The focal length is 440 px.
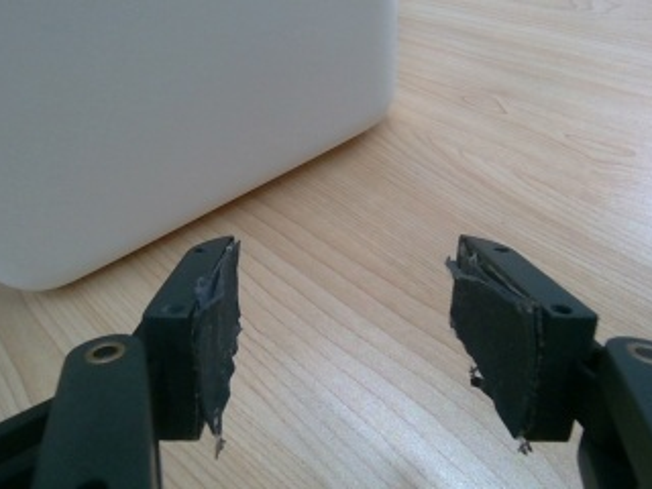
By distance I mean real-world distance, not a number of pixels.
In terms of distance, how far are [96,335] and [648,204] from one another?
273mm

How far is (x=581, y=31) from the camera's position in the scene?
1.123ft

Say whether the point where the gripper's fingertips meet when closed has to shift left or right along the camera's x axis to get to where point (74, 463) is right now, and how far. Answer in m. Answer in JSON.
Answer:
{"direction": "left", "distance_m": 0.032}

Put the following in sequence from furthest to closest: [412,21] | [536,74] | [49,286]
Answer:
[412,21]
[536,74]
[49,286]

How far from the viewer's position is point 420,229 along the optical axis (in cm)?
22.6

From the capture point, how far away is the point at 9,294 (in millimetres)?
221

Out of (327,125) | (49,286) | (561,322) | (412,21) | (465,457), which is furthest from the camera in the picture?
(412,21)

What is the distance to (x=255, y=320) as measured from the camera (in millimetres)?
199

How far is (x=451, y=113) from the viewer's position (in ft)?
0.946

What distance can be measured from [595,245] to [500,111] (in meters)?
0.115

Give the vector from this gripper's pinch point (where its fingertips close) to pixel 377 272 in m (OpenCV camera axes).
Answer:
(0.020, 0.007, 0.098)

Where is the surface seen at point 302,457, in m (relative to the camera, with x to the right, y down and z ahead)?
(-0.009, 0.077, 0.160)

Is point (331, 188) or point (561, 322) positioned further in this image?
point (331, 188)

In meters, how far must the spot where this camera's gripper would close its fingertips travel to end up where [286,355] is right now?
0.087

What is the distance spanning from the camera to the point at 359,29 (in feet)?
0.744

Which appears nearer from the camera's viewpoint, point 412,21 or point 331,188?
point 331,188

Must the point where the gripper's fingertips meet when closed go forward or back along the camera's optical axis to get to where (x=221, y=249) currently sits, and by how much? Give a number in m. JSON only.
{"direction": "back", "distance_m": 0.019}

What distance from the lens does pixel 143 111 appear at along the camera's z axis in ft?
0.620

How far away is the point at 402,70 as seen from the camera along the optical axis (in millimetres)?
329

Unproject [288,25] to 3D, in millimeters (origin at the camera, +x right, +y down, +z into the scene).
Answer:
(-18, -102, 204)

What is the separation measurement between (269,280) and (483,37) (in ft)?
0.887

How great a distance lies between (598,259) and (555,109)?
121 mm

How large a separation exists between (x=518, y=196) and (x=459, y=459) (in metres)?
0.138

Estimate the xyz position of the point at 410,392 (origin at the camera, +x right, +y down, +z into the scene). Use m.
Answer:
(0.033, 0.057, 0.173)

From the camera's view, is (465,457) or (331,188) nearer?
(465,457)

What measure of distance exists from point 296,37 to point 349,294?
124mm

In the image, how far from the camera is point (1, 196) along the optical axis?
0.580 ft
